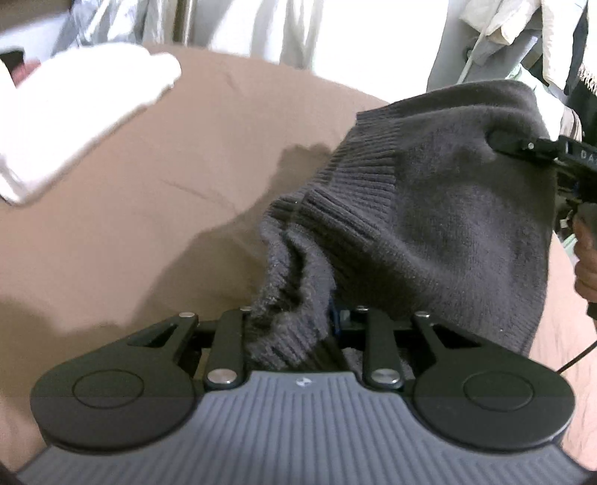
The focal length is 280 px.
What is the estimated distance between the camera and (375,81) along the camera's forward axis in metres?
0.841

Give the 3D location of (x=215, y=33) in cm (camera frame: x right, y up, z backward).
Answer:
(-32.1, 73.9, -78.9)

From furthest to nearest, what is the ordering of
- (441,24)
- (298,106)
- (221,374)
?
(441,24)
(298,106)
(221,374)

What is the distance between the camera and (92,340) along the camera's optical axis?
0.493 ft

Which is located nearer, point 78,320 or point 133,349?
point 133,349

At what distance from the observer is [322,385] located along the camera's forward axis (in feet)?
0.194

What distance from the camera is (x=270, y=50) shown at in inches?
32.37

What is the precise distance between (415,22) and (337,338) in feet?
3.445

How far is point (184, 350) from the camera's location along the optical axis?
0.238ft

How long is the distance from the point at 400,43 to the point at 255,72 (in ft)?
1.767

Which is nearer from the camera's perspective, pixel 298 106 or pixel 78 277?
pixel 78 277

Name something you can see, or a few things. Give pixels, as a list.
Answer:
- dark grey knitted sweater (429, 224)
- white folded garment (74, 112)

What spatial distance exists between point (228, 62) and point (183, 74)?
179mm

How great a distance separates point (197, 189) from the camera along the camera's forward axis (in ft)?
0.934

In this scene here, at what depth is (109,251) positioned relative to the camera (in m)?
0.202

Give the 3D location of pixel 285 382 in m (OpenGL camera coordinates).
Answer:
(-0.004, -0.035, -0.060)

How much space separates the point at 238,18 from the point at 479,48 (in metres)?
0.926

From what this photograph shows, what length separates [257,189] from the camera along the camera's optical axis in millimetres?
312
